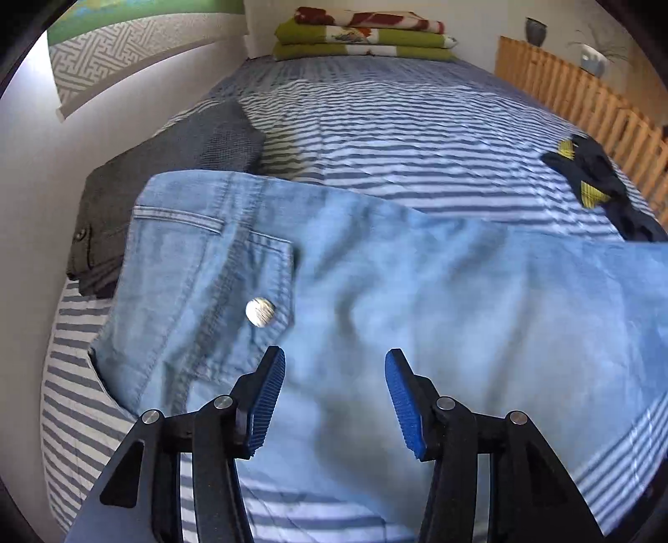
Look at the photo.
Which lies at the greater depth: the point at column 320, row 424 or the point at column 307, row 232? The point at column 307, row 232
Straight-line distance, the point at column 307, row 232 to the point at column 371, row 256? No need to be exact. 5cm
between the point at column 337, row 95 and the point at column 242, row 85 which is further from camera The point at column 242, row 85
Which of these two is further from the camera: the point at column 433, row 86, the point at column 302, row 437? The point at column 433, row 86
